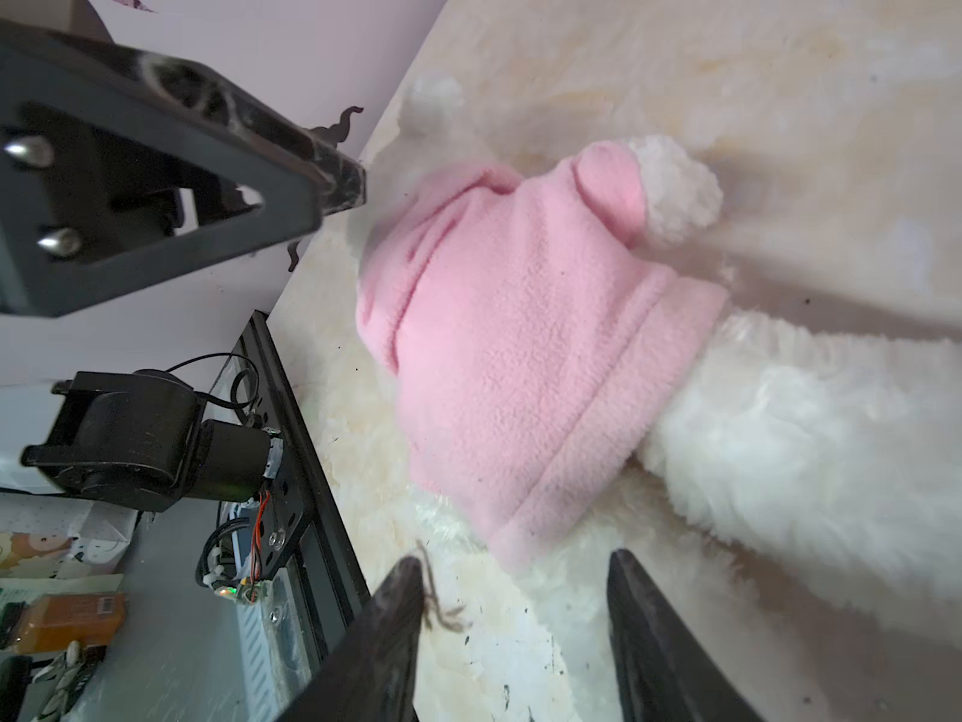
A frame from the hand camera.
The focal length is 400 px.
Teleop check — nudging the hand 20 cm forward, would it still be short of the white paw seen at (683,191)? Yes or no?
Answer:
No.
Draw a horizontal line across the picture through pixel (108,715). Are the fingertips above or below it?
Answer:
Above.
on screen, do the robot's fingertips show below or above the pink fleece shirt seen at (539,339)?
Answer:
Below.
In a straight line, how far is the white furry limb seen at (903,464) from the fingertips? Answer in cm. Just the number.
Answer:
8.6
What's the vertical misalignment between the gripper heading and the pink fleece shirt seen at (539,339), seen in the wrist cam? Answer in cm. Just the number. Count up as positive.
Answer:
3.4
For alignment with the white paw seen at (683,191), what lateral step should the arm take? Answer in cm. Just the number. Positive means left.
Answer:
-6.3
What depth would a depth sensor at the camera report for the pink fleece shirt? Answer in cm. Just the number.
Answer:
12.1
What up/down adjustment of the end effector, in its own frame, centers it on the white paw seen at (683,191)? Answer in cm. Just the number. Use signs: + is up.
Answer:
6.8
